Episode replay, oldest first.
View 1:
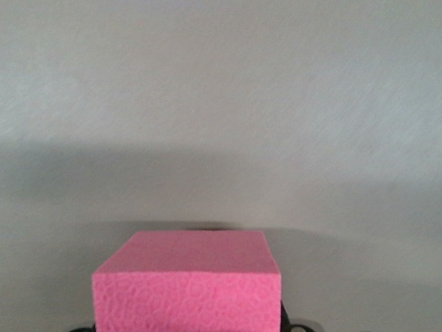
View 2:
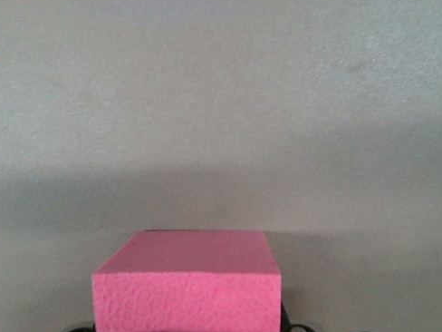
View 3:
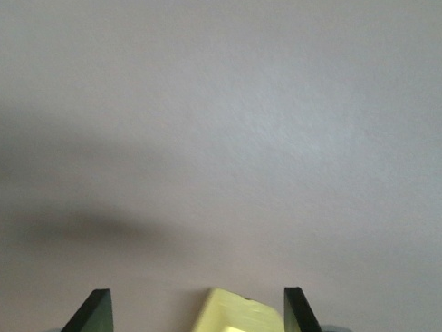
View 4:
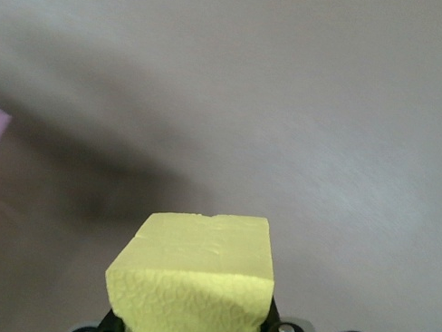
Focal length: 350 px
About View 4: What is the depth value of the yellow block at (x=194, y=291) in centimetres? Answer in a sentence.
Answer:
The yellow block at (x=194, y=291) sits about 11.7 centimetres away.
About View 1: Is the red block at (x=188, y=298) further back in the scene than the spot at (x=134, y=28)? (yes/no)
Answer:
no
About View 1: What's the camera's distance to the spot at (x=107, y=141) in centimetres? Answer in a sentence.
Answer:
Its depth is about 19.6 centimetres.
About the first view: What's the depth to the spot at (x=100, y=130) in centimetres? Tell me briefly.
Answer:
Depth: 19.6 centimetres.
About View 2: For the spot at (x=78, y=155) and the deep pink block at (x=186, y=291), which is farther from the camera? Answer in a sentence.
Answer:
It's the spot at (x=78, y=155).
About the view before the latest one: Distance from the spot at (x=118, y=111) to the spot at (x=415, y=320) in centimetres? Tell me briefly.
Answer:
Around 33.0 centimetres, point to point.
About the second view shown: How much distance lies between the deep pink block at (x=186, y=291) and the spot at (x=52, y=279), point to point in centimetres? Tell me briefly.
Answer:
About 10.3 centimetres apart.
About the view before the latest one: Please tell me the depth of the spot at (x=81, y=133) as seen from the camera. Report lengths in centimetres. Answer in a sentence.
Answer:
The depth is 26.0 centimetres.
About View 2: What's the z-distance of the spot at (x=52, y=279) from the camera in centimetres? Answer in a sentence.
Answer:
I'd say 17.5 centimetres.
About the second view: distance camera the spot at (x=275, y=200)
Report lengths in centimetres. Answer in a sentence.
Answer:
The spot at (x=275, y=200) sits about 16.2 centimetres away.
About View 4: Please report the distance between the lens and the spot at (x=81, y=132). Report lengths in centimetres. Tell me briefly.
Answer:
About 30.2 centimetres from the camera.
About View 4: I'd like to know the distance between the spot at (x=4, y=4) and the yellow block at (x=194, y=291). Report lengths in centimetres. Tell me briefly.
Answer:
roughly 30.8 centimetres
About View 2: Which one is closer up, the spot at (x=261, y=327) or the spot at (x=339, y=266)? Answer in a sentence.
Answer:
That's the spot at (x=261, y=327).
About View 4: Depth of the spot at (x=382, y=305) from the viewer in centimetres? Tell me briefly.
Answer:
31.0 centimetres or so.
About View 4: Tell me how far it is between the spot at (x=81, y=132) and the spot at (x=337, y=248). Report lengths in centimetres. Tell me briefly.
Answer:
About 24.5 centimetres, straight-line.
